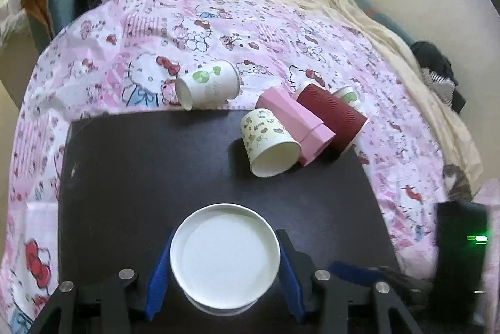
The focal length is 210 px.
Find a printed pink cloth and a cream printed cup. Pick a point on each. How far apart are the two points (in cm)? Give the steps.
Printed pink cloth: pixel (119, 60), depth ≈ 31.8 cm
Cream printed cup: pixel (273, 150), depth ≈ 24.7 cm
Gap in the image plane ≈ 31.4 cm
Depth gap = 31.8 − 24.7 = 7.1 cm
Total distance = √(gap in the image plane² + depth gap²) = √(31.4² + 7.1²) = 32.2 cm
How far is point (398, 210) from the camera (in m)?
0.310
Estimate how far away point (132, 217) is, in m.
0.222
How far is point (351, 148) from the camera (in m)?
0.366
